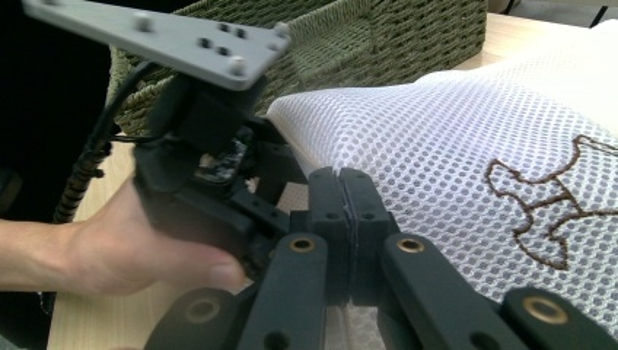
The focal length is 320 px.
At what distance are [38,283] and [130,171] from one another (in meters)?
0.237

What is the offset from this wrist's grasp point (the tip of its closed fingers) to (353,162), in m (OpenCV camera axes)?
(0.010, -0.014, 0.019)

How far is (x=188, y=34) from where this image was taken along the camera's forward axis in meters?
0.114

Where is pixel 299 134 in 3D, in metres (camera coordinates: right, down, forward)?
(-0.004, -0.021, 0.166)

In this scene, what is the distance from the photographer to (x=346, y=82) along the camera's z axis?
12.18 inches

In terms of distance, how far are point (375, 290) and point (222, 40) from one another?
10.3cm

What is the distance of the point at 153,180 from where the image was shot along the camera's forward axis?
131 millimetres

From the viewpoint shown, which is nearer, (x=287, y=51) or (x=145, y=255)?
(x=145, y=255)

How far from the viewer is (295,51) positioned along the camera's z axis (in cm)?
27.0

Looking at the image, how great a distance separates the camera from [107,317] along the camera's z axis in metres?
0.249

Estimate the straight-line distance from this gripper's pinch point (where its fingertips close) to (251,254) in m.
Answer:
0.056

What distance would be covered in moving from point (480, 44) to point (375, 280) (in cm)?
37.8

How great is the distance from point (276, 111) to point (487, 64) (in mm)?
285

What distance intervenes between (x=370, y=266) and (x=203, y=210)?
0.271 feet

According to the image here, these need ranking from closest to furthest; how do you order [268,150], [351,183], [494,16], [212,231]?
[351,183], [212,231], [268,150], [494,16]

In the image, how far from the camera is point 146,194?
135mm

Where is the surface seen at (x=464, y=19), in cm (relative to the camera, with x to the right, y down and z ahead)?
(16.6, -16.5, 33.3)

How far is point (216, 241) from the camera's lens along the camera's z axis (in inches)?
5.68

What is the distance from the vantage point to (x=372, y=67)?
0.313 meters

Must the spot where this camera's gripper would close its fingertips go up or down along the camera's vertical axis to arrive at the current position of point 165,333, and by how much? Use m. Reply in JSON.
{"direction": "down", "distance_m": 0.018}

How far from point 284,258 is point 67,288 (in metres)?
0.177

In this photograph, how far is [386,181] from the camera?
13.2cm

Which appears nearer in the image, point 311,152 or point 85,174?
point 311,152

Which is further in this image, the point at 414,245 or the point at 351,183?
the point at 351,183

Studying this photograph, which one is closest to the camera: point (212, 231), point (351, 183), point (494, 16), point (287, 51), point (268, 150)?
point (351, 183)

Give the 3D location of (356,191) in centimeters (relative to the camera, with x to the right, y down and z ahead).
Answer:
(1.4, 0.5, 9.2)

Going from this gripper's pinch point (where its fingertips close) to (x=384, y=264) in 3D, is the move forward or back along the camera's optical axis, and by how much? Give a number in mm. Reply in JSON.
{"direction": "back", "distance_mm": 41}
